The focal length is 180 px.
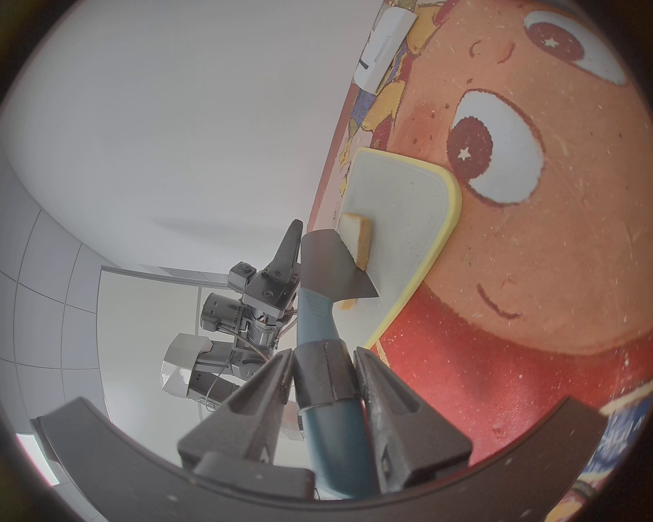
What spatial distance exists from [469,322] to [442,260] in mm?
37

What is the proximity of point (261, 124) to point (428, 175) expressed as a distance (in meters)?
0.460

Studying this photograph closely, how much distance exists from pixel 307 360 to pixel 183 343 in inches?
12.91

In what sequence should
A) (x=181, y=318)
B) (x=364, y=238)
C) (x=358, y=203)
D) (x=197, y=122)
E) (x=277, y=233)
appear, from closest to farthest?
1. (x=364, y=238)
2. (x=358, y=203)
3. (x=197, y=122)
4. (x=181, y=318)
5. (x=277, y=233)

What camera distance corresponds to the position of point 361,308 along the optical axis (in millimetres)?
177

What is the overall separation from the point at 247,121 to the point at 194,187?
1.163 feet

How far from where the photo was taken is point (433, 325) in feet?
0.289

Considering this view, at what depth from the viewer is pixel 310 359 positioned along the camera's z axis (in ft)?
0.244

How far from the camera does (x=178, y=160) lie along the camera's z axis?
1.362 feet

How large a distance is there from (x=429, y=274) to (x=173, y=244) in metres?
1.336

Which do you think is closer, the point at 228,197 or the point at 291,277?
the point at 291,277

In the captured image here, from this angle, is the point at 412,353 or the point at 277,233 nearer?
the point at 412,353

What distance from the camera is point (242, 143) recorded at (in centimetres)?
40.7

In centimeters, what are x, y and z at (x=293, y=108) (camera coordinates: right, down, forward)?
(-7.9, -36.1, 33.2)

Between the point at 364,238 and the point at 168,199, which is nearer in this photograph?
the point at 364,238

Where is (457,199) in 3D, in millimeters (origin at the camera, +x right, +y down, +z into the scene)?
(67, -32, 75)

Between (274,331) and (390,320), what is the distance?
182 millimetres

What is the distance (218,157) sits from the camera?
1.437 feet

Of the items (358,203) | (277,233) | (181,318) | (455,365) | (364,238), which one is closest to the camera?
(455,365)

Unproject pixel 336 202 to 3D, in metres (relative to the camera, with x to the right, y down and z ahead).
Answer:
(0.018, -0.112, 0.324)

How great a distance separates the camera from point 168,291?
0.551 m

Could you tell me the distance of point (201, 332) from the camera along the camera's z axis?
55.7 centimetres

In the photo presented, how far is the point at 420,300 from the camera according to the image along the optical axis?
4.01 inches
